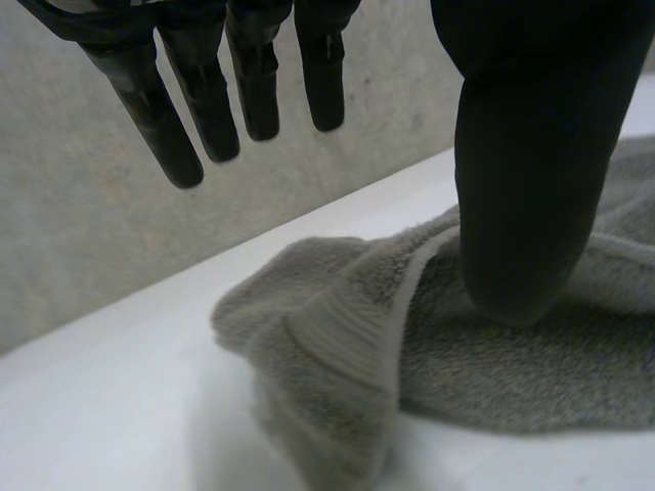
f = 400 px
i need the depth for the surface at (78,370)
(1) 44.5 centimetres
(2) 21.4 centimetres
(1)

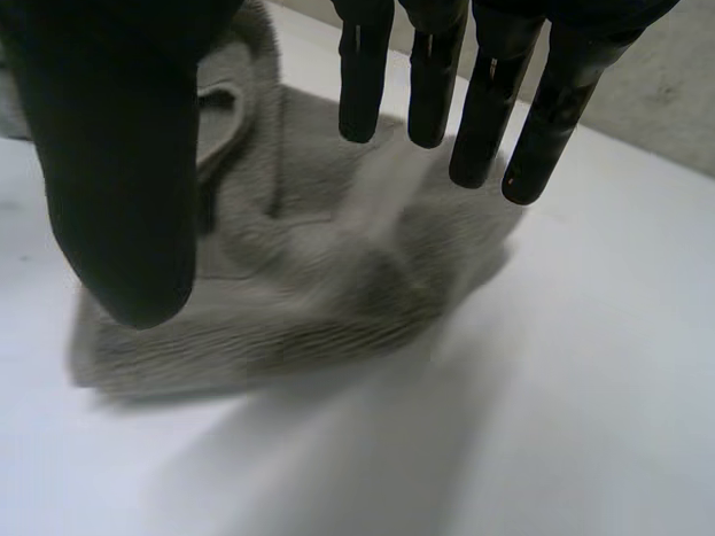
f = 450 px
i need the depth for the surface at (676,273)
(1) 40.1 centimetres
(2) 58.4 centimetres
(1)

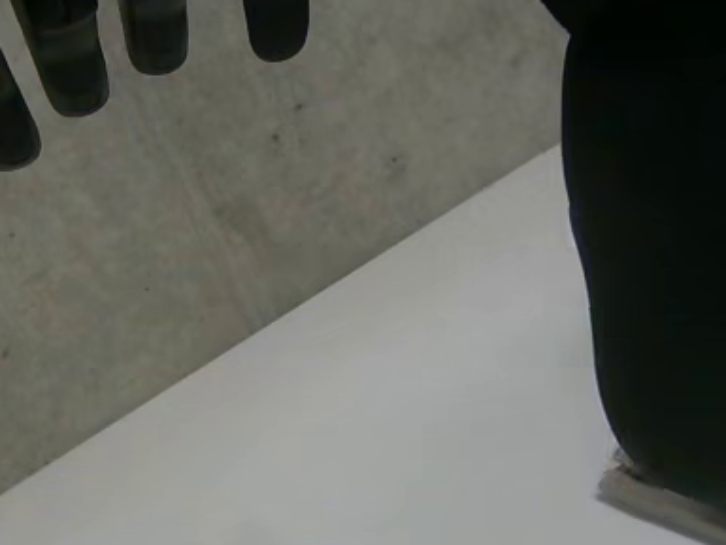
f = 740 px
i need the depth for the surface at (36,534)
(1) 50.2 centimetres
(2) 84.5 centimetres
(1)

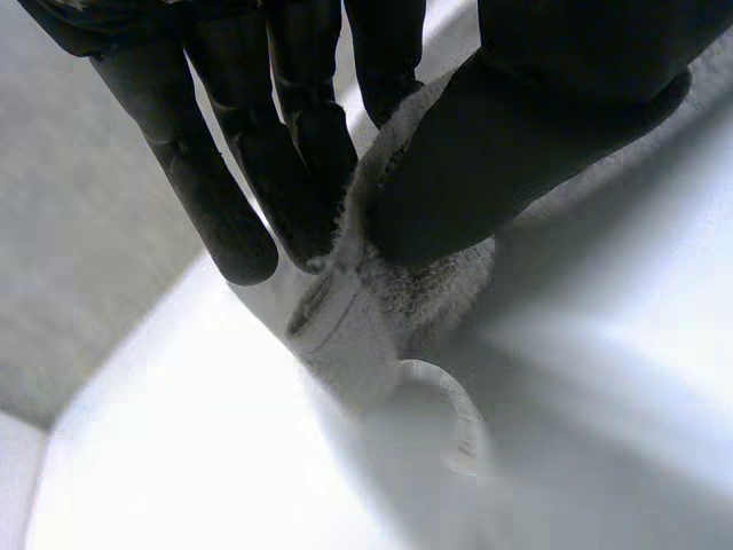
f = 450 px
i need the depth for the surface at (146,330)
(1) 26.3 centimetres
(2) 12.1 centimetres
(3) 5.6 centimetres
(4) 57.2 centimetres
(4)

